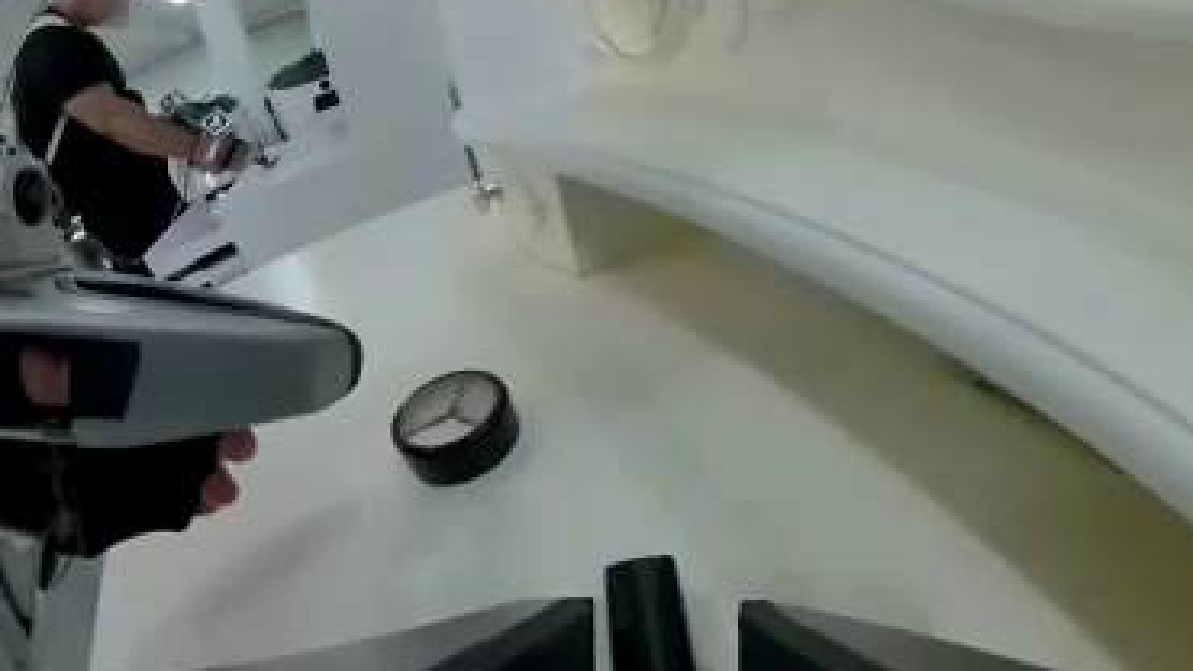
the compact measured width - 4.8 cm
